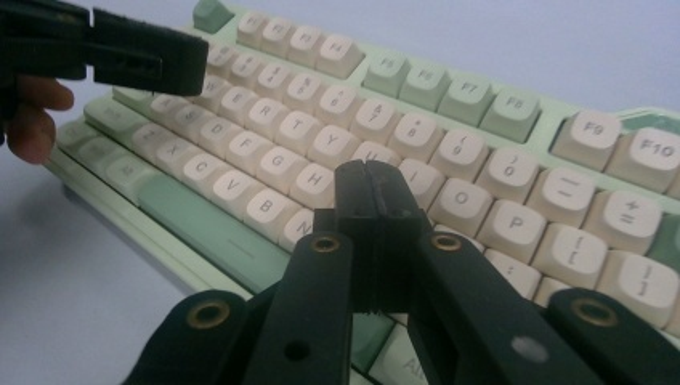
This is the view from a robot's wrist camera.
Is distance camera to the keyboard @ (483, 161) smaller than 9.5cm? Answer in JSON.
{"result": false}
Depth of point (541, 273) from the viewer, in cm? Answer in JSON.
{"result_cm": 11.1}
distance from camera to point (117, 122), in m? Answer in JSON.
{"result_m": 0.170}
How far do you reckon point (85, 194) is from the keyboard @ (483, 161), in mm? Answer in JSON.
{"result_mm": 174}
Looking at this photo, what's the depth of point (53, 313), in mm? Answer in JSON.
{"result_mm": 151}
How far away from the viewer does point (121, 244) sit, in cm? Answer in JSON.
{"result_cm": 16.5}
